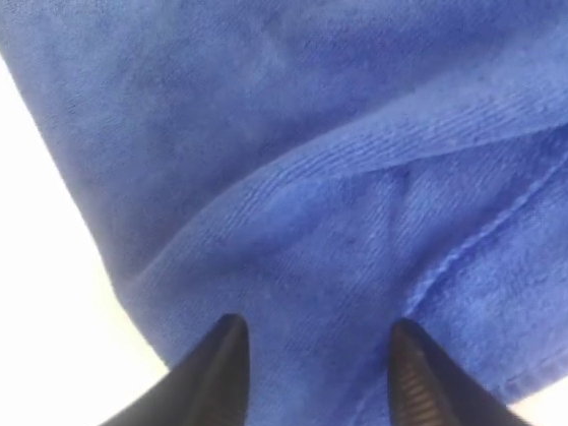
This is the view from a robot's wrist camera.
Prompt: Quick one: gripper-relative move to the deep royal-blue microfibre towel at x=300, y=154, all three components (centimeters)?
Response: Left: 0.3cm, then up: 4.6cm, then forward: 1.4cm

